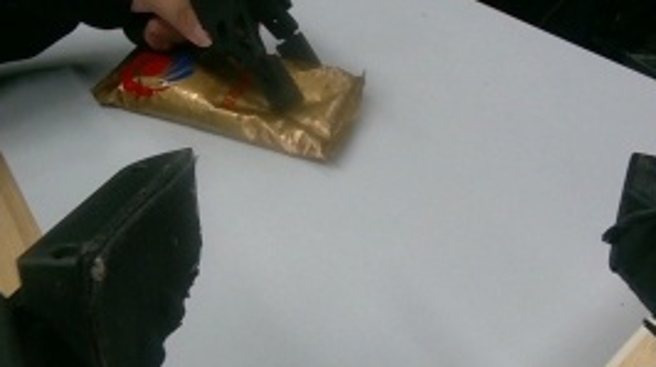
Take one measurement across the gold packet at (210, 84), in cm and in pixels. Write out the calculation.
Real span ≈ 18.5 cm
Endpoints: (122, 63), (351, 120)
Apparent span = √((351 - 122)² + (120 - 63)²) = 236 px
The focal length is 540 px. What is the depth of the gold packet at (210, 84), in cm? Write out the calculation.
Depth = focal length × real span / apparent span = 540 × 18.5 / 236 = 42.3 cm
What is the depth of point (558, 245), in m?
0.320
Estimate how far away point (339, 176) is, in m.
0.360
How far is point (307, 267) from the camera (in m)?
0.297
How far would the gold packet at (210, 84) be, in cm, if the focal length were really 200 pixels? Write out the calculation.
Depth = focal length × real span / apparent span = 200 × 18.5 / 236 = 15.7 cm
